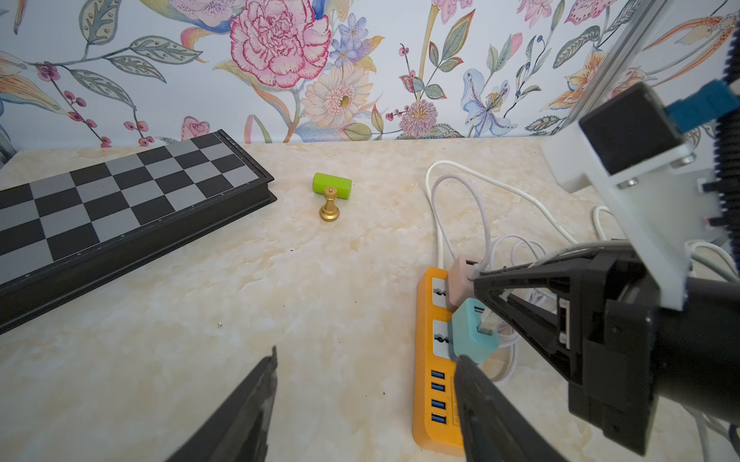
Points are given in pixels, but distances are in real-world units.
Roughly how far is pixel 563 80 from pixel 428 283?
672 mm

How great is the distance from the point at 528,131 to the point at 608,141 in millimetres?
729

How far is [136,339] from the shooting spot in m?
0.246

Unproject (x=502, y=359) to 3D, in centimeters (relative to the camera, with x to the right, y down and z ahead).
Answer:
(14.6, 13.5, 27.8)

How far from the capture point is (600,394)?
11.2cm

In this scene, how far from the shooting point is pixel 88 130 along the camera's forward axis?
1.401 feet

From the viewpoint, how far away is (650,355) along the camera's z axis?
0.102 m

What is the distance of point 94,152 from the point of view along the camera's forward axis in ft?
1.332

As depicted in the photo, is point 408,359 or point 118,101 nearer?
point 408,359

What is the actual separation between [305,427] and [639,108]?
0.285 meters

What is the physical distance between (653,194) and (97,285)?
441mm

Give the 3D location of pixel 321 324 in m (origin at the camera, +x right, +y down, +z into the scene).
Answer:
(-0.048, 0.100, 0.278)

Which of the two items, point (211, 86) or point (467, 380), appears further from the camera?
point (211, 86)

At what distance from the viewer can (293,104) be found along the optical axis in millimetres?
491

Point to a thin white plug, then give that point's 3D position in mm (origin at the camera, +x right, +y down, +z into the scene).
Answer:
(485, 324), at (95, 75, 208)

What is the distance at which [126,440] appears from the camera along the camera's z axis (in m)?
0.200

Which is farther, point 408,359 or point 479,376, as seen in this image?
point 408,359

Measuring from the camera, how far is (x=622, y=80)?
626 millimetres
